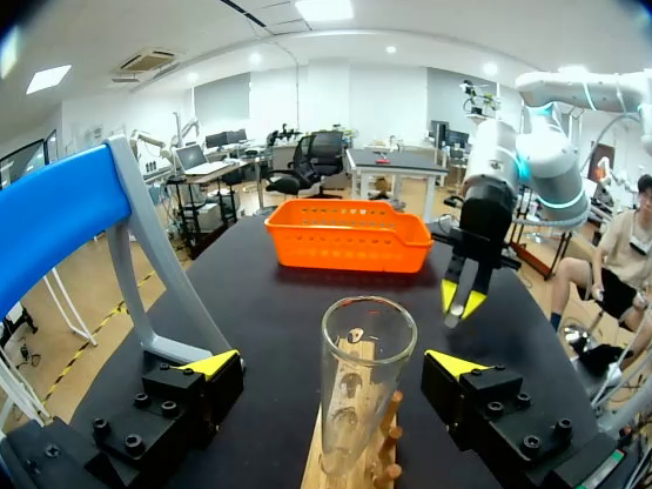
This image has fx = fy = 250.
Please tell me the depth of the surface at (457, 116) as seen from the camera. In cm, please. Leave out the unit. 426.5
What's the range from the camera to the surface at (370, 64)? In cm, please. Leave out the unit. 404.7
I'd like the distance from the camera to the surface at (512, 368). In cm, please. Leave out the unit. 22.6
